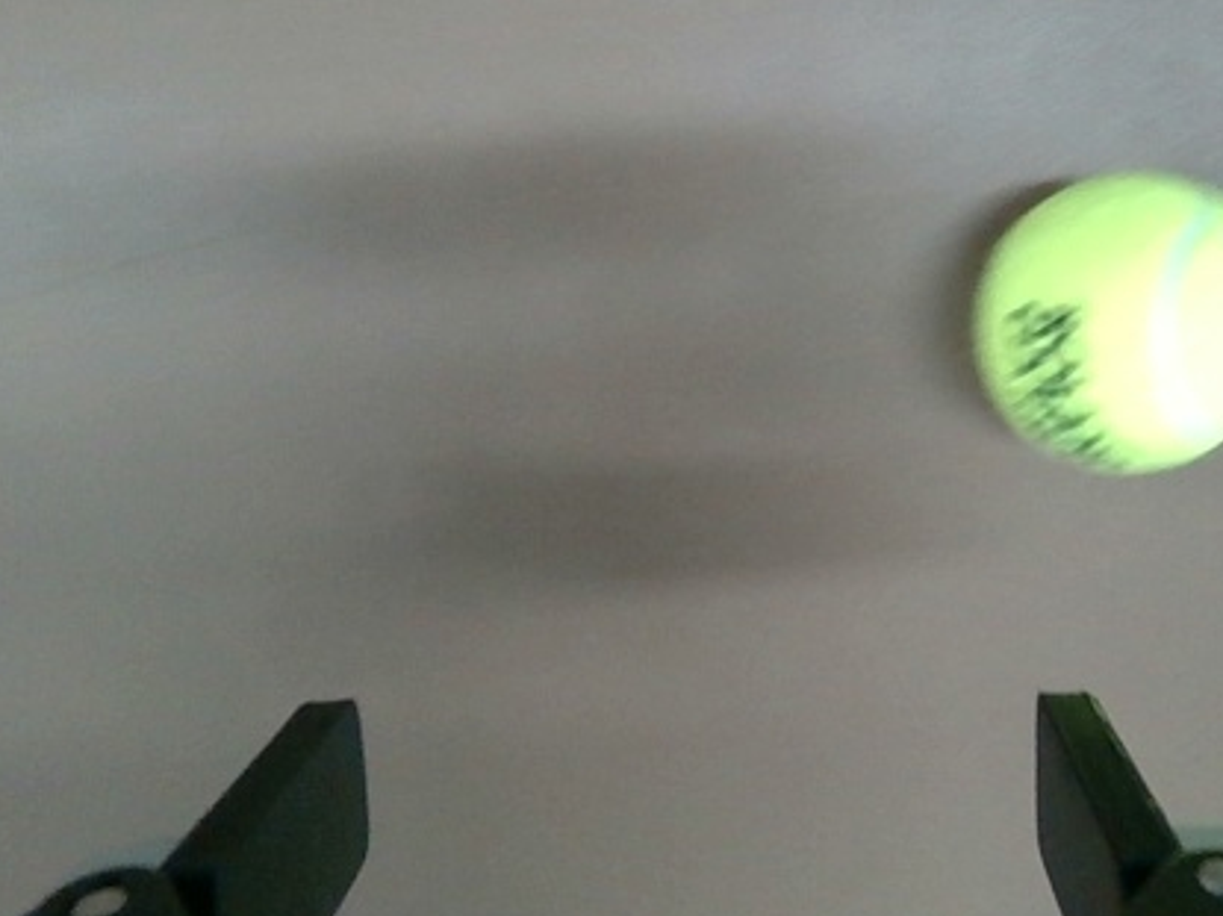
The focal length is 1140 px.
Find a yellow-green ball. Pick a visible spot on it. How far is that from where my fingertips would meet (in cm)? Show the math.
Where the fingertips would meet: pixel (701, 716), depth: about 16.4 cm
Yellow-green ball: pixel (1133, 313), depth: about 26.2 cm
Forward = object depth - fingertip depth = 26.2 - 16.4 = 9.8 cm
Right of the fingertips: about 9.3 cm
Down from the fingertips: about -5.7 cm
Straight-line distance = sqrt(forward^2 + right^2 + down^2) = sqrt(9.8^2 + 9.3^2 + (-5.7)^2) = 14.7 cm
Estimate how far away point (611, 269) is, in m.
0.306
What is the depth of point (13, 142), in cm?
30.3
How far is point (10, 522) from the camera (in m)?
0.320
